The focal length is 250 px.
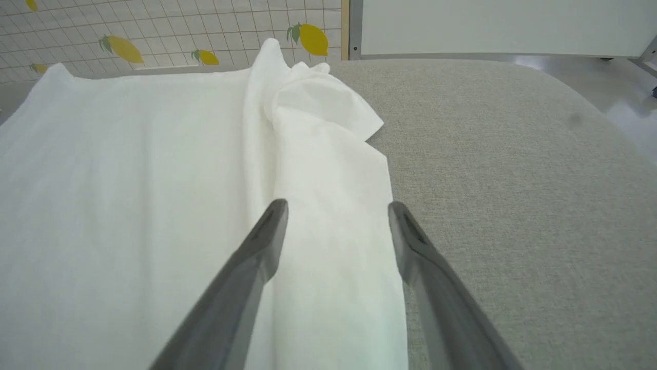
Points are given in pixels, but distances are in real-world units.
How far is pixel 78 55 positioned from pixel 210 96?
0.94 meters

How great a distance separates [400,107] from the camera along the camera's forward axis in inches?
9.39

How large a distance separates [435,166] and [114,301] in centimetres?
21.5

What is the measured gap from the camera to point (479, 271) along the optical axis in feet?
0.45

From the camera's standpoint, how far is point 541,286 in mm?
133

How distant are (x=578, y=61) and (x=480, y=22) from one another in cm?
59.8

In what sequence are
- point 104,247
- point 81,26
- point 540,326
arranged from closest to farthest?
point 540,326
point 104,247
point 81,26

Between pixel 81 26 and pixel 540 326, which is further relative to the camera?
pixel 81 26

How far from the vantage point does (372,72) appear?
0.29 m

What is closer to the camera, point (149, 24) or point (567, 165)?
point (567, 165)

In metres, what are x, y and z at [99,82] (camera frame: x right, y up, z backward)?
(-0.273, 0.122, -0.289)

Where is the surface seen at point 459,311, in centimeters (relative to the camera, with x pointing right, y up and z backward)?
(3.1, -3.1, -6.0)

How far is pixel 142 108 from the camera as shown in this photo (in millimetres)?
243

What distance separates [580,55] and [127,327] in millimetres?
1458

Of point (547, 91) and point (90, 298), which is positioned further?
point (547, 91)

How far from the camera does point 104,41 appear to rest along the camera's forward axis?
747mm

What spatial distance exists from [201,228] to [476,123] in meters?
0.23

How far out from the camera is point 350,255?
0.14m

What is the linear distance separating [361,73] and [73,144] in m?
0.29

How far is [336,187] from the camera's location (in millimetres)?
170

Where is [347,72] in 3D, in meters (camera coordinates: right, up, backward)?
(0.022, 0.131, -0.293)

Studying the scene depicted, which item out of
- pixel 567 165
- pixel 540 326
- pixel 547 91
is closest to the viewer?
pixel 540 326

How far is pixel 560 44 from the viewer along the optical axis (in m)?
0.90
